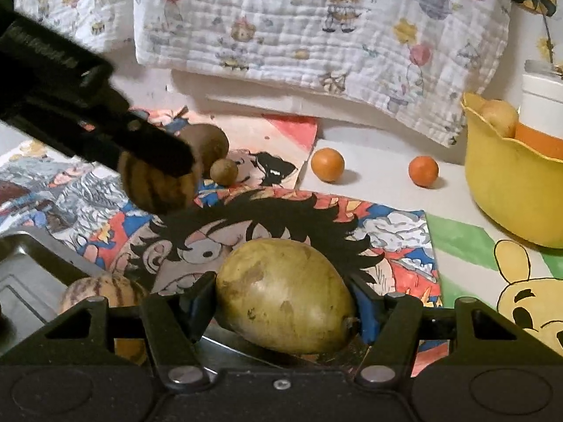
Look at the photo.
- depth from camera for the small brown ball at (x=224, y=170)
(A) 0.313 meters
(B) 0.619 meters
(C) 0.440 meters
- (A) 0.313 meters
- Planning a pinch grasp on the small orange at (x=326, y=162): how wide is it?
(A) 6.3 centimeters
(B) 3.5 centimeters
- (B) 3.5 centimeters
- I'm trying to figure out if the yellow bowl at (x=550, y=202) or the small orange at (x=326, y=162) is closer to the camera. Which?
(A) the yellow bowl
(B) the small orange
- (A) the yellow bowl
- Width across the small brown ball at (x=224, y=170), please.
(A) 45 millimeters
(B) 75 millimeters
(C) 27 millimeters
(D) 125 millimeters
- (C) 27 millimeters
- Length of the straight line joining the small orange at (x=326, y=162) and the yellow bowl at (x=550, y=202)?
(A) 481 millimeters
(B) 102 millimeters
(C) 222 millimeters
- (C) 222 millimeters
